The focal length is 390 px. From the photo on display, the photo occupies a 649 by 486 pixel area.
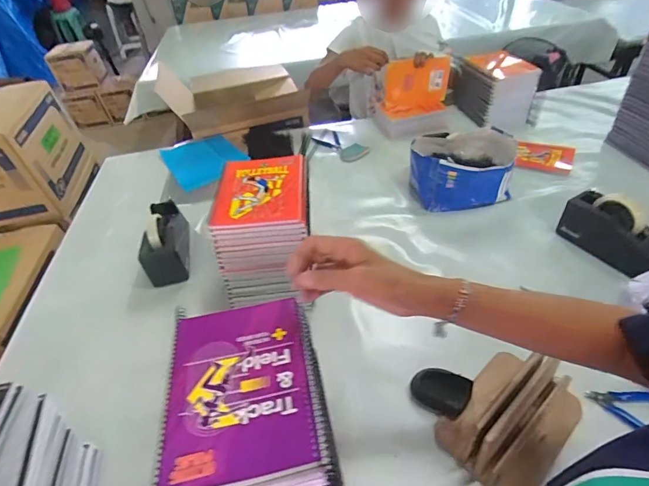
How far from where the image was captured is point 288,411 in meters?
0.394

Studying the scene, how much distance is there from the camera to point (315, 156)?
45.63 inches

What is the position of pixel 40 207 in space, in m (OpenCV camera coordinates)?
(-0.854, -0.106, 1.178)

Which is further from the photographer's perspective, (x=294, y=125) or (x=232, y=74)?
(x=232, y=74)

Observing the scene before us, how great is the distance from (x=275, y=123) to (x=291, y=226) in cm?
79.8

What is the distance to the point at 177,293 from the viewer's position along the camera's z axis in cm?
79.9

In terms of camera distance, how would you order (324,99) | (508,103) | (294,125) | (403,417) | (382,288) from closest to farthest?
1. (382,288)
2. (403,417)
3. (508,103)
4. (294,125)
5. (324,99)

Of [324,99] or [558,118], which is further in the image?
[324,99]

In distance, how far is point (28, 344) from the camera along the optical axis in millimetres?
750

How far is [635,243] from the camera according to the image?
71.4 centimetres

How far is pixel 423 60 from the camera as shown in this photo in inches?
45.43

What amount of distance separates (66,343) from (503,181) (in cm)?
94.6

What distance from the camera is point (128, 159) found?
3.946 ft

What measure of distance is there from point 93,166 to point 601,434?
64.64 inches

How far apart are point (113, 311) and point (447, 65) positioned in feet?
3.620

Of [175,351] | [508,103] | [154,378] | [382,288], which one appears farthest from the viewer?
[508,103]

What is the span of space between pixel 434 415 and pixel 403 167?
0.644 m

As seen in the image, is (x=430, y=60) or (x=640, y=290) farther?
(x=430, y=60)

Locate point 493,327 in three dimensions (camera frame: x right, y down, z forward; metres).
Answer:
(0.170, 0.084, 0.388)

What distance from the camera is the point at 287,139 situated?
3.979ft

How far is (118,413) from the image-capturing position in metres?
0.666

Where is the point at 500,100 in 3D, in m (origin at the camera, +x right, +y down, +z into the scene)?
(0.504, -0.409, 1.093)
